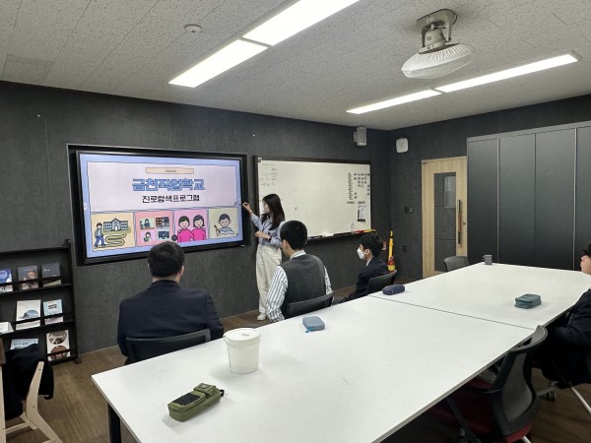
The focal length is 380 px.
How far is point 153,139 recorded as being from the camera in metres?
4.05

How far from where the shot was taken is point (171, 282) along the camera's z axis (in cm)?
190

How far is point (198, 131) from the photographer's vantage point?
4363 mm

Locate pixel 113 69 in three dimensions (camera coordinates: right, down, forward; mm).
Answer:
(-1458, -1221, 3033)

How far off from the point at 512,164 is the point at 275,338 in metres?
3.77

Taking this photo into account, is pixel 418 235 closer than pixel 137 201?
No

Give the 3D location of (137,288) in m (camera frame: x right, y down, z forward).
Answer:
(-1.67, 0.71, 3.99)

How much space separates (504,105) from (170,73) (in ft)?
13.7

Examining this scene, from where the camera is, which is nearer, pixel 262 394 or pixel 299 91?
pixel 262 394

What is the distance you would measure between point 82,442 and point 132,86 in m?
2.87

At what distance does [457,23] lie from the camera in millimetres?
2465

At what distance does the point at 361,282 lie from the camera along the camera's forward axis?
9.91 feet

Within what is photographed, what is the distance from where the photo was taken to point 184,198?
4250 millimetres

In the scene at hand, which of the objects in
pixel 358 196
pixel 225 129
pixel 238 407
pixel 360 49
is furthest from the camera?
pixel 358 196

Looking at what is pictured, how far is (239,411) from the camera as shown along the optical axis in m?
1.24

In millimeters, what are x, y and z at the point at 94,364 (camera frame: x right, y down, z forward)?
(-1852, 1317, 3475)

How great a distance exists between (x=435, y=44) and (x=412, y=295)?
64.8 inches

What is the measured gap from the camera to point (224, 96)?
3.97 meters

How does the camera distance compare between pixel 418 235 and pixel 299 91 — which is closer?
pixel 299 91

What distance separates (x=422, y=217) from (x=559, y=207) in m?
2.31

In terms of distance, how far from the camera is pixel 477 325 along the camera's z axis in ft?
6.60

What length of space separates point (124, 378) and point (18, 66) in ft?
8.82

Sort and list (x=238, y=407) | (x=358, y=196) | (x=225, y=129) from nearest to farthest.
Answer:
(x=238, y=407) < (x=225, y=129) < (x=358, y=196)
